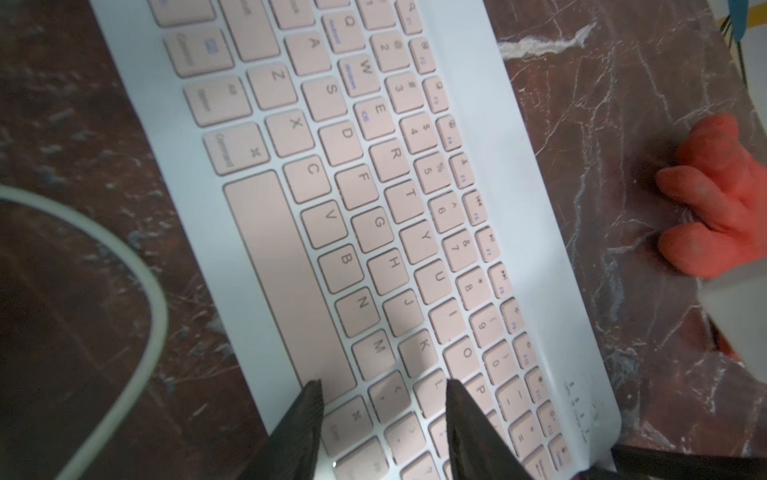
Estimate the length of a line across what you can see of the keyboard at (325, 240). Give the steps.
Actual size ≈ 15.2 cm
Edge pixels: (206, 281), (537, 168)
Size in the image = sqrt((537 - 206)^2 + (281 - 168)^2) = 350 px
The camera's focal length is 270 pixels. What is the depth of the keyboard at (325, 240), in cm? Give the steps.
Distance = focal length * actual size / size in the image = 270 * 15.2 / 350 = 11.7 cm
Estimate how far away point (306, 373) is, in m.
0.10
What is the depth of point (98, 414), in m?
0.08
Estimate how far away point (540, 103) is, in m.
0.14
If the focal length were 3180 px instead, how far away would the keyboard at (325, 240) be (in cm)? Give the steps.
Distance = focal length * actual size / size in the image = 3180 * 15.2 / 350 = 138.1 cm
